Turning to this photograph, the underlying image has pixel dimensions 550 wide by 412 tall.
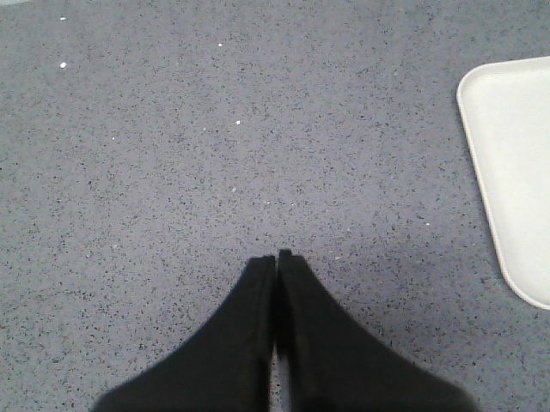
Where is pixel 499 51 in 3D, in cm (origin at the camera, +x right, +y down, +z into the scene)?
(21.6, -13.1, 41.1)

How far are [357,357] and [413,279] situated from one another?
286 mm

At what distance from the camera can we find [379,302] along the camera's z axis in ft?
1.09

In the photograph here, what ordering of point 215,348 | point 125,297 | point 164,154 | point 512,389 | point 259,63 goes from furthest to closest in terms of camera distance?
point 259,63 > point 164,154 > point 125,297 > point 512,389 > point 215,348

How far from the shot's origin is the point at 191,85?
45.6cm

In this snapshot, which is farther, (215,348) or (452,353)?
(452,353)

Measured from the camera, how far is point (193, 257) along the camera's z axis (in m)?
0.37

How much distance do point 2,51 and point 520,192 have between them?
593 mm

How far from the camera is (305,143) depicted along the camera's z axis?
403mm

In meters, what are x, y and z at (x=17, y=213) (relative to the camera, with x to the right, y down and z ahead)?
(-0.256, 0.026, 0.422)

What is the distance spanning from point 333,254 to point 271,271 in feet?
0.81

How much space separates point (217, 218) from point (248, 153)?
0.07 meters

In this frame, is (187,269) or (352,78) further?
(352,78)

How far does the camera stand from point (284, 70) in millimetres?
444

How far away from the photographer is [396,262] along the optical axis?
344 mm

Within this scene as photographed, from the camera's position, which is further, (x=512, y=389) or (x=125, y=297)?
(x=125, y=297)

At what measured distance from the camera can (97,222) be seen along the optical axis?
40.3cm

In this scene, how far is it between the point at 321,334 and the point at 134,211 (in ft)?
1.16

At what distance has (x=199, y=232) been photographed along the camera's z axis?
0.38 meters

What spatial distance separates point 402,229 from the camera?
0.35 m

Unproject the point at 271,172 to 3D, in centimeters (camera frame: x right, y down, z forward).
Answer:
(-0.4, -1.3, 39.6)

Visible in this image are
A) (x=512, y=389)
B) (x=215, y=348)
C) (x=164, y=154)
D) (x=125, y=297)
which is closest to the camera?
(x=215, y=348)

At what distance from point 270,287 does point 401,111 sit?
0.34 m
